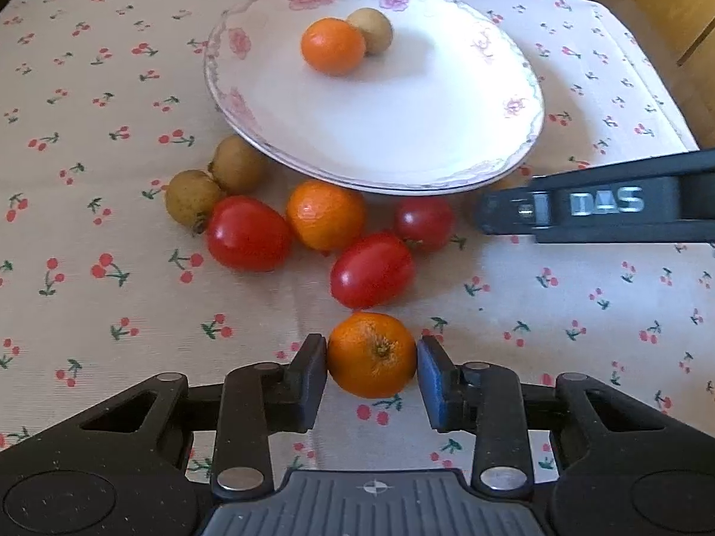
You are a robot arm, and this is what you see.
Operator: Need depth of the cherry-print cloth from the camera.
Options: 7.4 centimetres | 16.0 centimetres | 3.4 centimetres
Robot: 16.0 centimetres
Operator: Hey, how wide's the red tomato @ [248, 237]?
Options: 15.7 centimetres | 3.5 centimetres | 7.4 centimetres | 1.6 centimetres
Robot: 3.5 centimetres
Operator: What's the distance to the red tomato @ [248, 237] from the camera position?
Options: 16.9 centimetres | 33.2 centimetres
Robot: 16.9 centimetres
